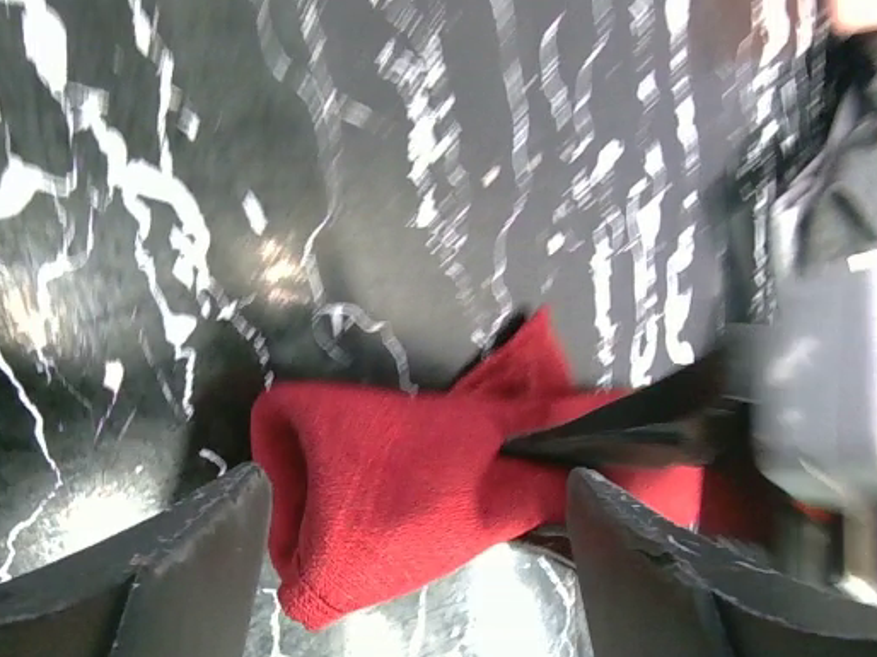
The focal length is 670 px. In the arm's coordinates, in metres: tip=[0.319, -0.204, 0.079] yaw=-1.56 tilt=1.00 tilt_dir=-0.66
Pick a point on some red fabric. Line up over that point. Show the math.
Red fabric: pixel (396, 488)
Going straight down, the gripper lands at: (324, 454)
Error right in the image ≈ 0.019 m
Error up in the image ≈ -0.011 m
Image right, in the arm's axes = (cos(yaw), sin(yaw)) = (cos(-1.56), sin(-1.56)) = (0.011, -1.000)
Image up, in the arm's axes = (-sin(yaw), cos(yaw)) = (1.000, 0.011)
Move = error right × image right + error up × image up = 0.019 × (0.011, -1.000) + (-0.011) × (1.000, 0.011) = (-0.011, -0.019) m
Goal = tip + move = (0.319, -0.204) + (-0.011, -0.019) = (0.308, -0.223) m
Length of the move = √((-0.011)² + (-0.019)²) = 0.022 m
Already lined up (within 0.02 m)? 0.022 ≥ 0.02, so no
